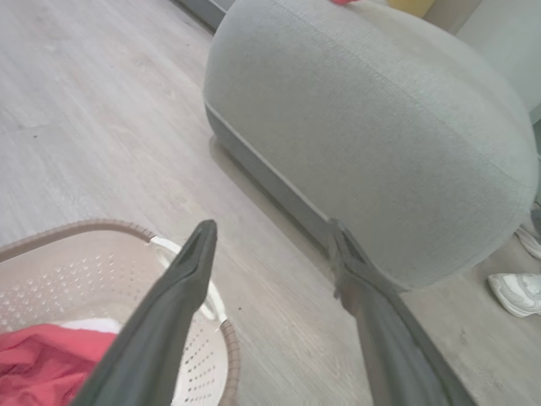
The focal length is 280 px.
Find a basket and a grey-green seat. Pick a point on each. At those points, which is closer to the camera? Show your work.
Basket: pixel (33, 265), depth ≈ 25.8 cm
Grey-green seat: pixel (372, 129), depth ≈ 37.8 cm
Compare the depths: 25.8 < 37.8
Closer: basket
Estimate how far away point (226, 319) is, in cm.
27.0
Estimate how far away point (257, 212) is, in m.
0.582
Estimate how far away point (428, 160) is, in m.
0.353
